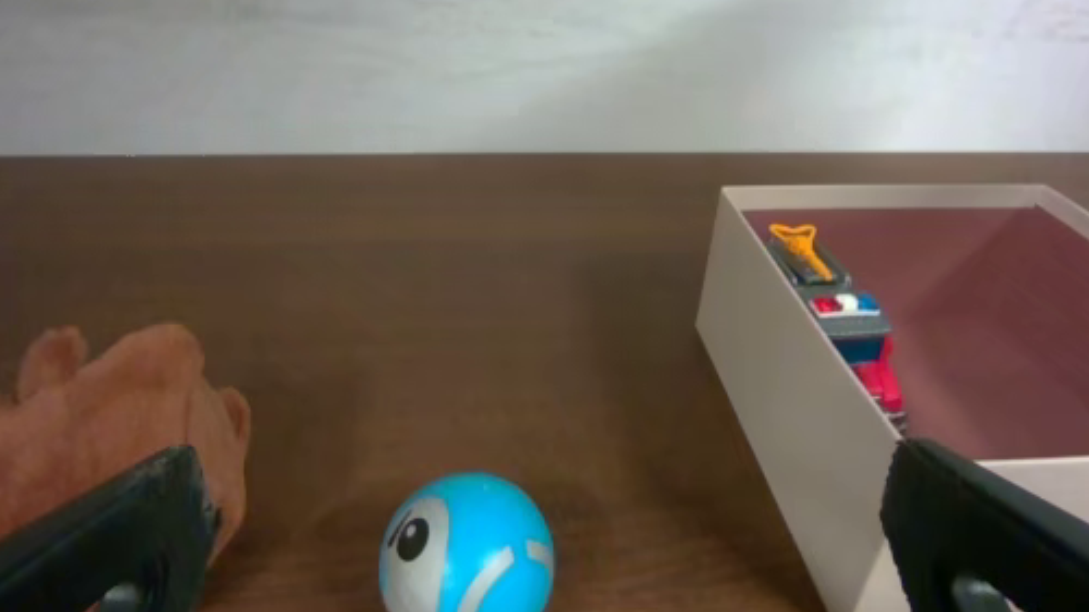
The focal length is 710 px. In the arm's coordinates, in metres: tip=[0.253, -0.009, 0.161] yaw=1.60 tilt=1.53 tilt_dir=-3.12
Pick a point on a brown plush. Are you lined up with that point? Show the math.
Brown plush: pixel (3, 456)
Where the gripper would land if lowered straight down: below the picture
Gap right in the picture ~ -0.169 m
Gap up in the picture ~ 0.093 m
Picture right, in the arm's axes = (cos(yaw), sin(yaw)) = (cos(1.60), sin(1.60)) = (-0.029, 1.000)
Picture up, in the arm's axes = (-sin(yaw), cos(yaw)) = (-1.000, -0.029)
Move = gap right * picture right + gap up * picture up = -0.169 * (-0.029, 1.000) + 0.093 * (-1.000, -0.029) = (-0.088, -0.172) m
Target = tip + move = (0.253, -0.009) + (-0.088, -0.172) = (0.165, -0.181) m
Length of the move = sqrt((-0.088)**2 + (-0.172)**2) = 0.193 m
Lined up (within 0.02 m)? 0.193 >= 0.02, so no
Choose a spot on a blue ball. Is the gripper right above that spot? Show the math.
Blue ball: pixel (469, 541)
Where the gripper would land if lowered straight down: below the picture
Gap right in the picture ~ -0.020 m
Gap up in the picture ~ 0.079 m
Picture right, in the arm's axes = (cos(yaw), sin(yaw)) = (cos(1.60), sin(1.60)) = (-0.029, 1.000)
Picture up, in the arm's axes = (-sin(yaw), cos(yaw)) = (-1.000, -0.029)
Move = gap right * picture right + gap up * picture up = -0.020 * (-0.029, 1.000) + 0.079 * (-1.000, -0.029) = (-0.078, -0.022) m
Target = tip + move = (0.253, -0.009) + (-0.078, -0.022) = (0.175, -0.031) m
Length of the move = sqrt((-0.078)**2 + (-0.022)**2) = 0.081 m
Lined up (within 0.02 m)? 0.081 >= 0.02, so no
